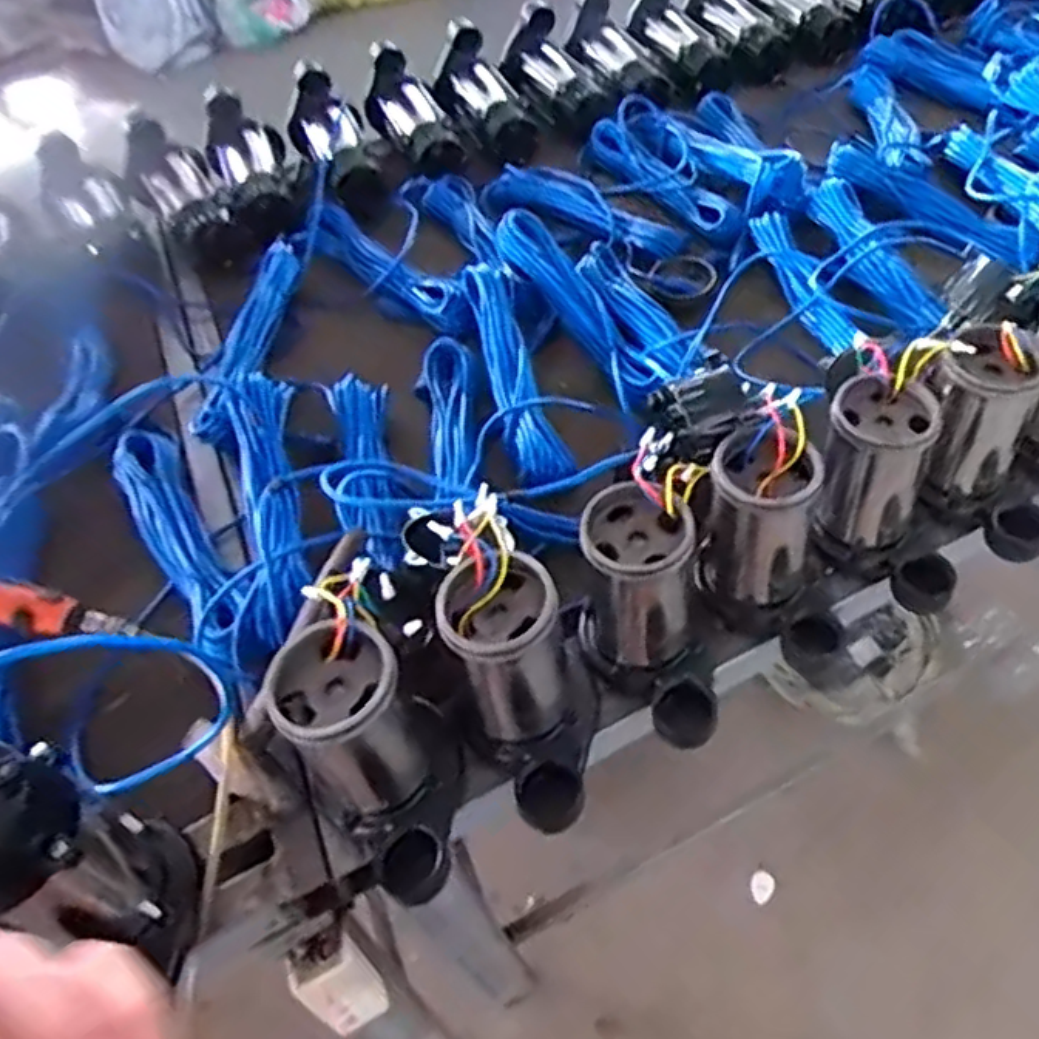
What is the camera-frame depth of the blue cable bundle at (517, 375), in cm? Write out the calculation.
Edges: (468, 266), (549, 481)
Real size across the view: about 26.8 cm
Size in the image = sqrt((549 - 468)^2 + (481 - 266)^2) = 230 px
Focal length: about 860 px
Depth = focal length * real size / size in the image = 860 * 26.8 / 230 = 100.2 cm
